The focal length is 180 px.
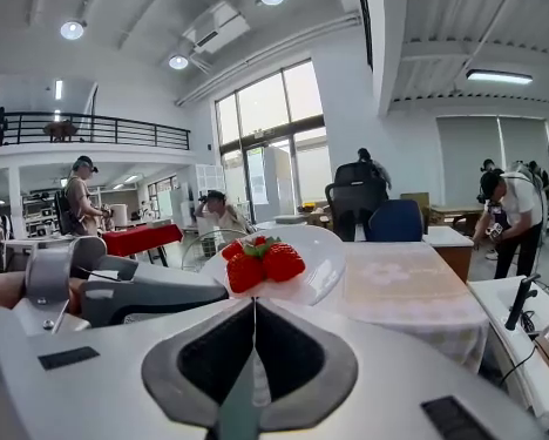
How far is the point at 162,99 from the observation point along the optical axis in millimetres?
4365

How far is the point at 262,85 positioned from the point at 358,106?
2.905m

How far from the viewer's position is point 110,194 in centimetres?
489.4

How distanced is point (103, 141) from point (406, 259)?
604.4cm

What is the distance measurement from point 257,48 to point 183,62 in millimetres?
2076

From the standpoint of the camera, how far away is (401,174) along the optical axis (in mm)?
3204

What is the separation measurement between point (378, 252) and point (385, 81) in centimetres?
256.2

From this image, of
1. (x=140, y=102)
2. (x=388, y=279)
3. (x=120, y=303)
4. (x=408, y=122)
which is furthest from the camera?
(x=140, y=102)

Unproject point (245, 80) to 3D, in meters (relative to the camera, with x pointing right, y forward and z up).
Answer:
(-0.768, 4.341, 4.161)

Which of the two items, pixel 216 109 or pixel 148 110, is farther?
pixel 216 109

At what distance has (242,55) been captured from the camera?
368.9cm

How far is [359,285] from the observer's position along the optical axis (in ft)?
1.767

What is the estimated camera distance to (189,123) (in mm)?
5393

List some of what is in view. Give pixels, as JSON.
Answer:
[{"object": "plate", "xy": [327, 257]}]

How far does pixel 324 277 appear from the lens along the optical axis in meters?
0.139

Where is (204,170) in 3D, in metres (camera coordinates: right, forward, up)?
(-1.729, 4.076, 1.230)

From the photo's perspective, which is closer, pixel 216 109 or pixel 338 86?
pixel 338 86

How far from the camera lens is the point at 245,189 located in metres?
5.115
